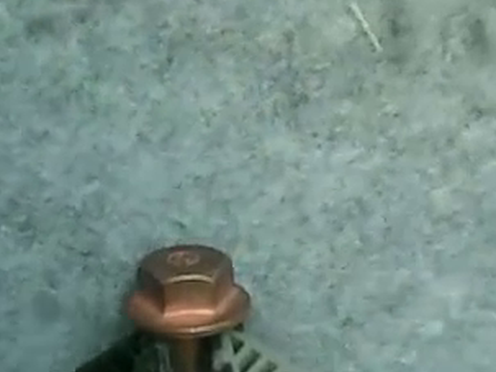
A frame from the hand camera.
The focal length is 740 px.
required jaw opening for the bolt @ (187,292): 0.7 inches
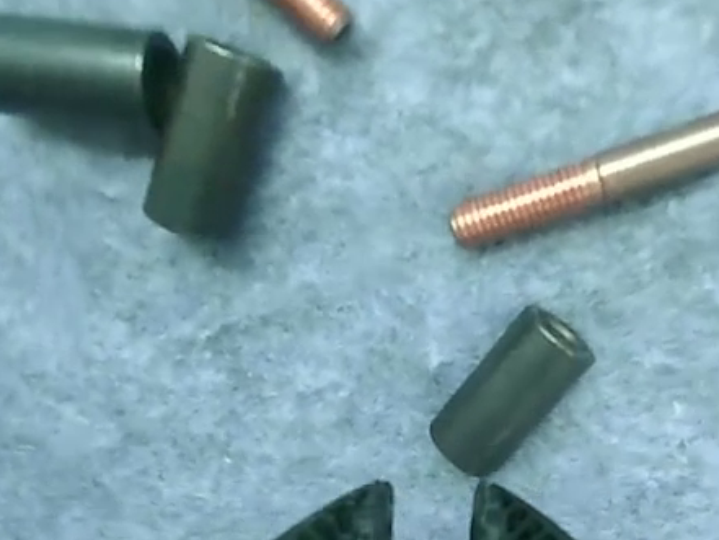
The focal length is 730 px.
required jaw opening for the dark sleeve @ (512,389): 0.7 inches
